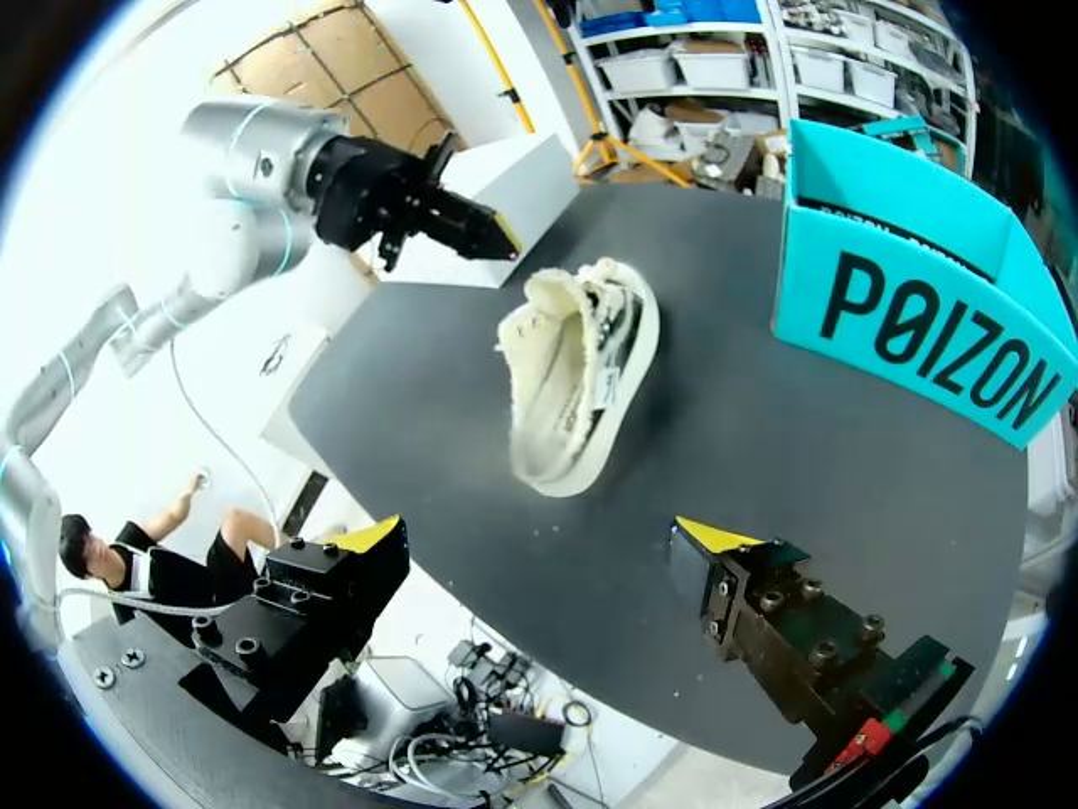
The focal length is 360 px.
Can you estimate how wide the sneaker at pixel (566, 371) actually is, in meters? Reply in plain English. The physical width of the sneaker at pixel (566, 371) comes out to 0.124 meters.
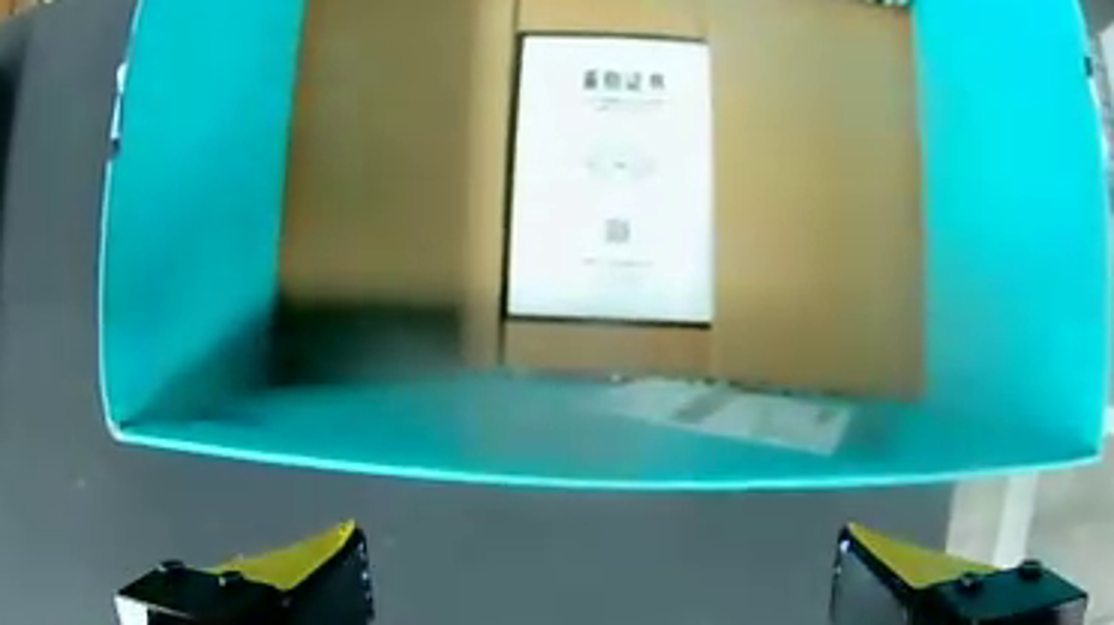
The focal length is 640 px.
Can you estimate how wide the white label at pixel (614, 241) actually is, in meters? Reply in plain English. The physical width of the white label at pixel (614, 241) comes out to 0.109 meters.
